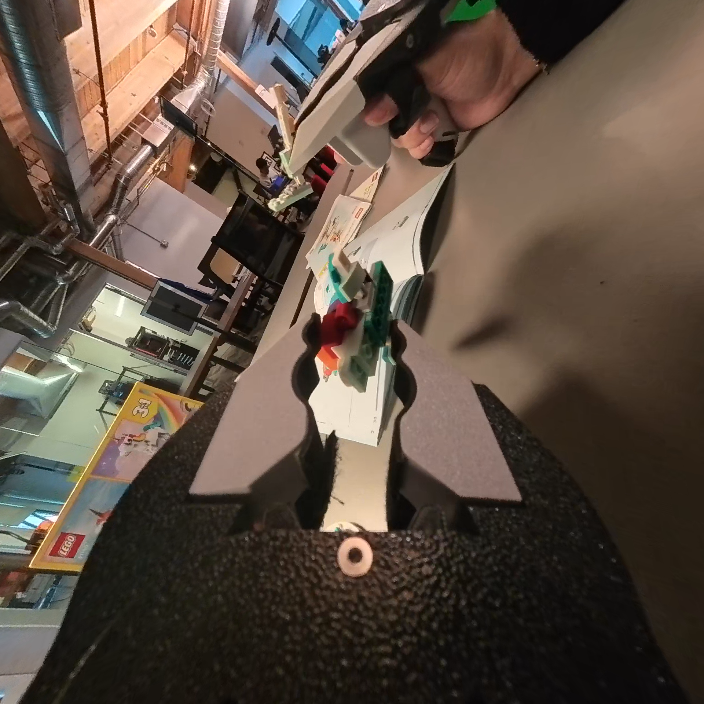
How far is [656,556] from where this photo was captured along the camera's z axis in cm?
7.7

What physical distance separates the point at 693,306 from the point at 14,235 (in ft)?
18.392

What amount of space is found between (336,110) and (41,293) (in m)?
5.948

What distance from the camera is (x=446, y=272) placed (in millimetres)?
202

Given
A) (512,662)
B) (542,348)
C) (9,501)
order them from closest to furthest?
(512,662) → (542,348) → (9,501)

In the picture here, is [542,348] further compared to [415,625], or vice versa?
[542,348]

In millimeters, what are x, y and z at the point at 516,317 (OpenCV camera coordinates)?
(79, -17, 142)

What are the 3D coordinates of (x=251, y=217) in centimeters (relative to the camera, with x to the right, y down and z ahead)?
(-69.0, -92.6, 203.1)

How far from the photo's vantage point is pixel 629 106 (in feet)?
0.469

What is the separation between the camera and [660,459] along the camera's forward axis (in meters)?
0.084

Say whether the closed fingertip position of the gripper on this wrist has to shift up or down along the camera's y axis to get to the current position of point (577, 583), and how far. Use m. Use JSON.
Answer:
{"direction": "down", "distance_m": 0.054}

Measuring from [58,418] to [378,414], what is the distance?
684.9 cm

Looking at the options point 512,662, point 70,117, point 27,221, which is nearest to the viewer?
point 512,662

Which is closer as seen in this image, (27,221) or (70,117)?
(70,117)

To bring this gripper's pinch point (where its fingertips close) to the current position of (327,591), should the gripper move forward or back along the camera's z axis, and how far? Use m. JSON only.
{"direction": "back", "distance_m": 0.106}

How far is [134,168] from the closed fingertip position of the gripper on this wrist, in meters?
6.578

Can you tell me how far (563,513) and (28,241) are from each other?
5444 mm

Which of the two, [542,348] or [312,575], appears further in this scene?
[542,348]

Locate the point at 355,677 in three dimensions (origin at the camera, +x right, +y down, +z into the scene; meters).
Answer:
(0.000, 0.042, 0.038)

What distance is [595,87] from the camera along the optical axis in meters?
0.166

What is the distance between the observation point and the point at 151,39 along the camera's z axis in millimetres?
4763

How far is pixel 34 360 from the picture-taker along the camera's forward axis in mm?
4759

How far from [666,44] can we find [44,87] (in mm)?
4027

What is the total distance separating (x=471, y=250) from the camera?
7.52 inches

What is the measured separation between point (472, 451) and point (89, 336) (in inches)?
261.36

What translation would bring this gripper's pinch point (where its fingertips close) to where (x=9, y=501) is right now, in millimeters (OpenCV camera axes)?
(-5439, 2395, 4541)

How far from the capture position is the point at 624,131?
0.139m
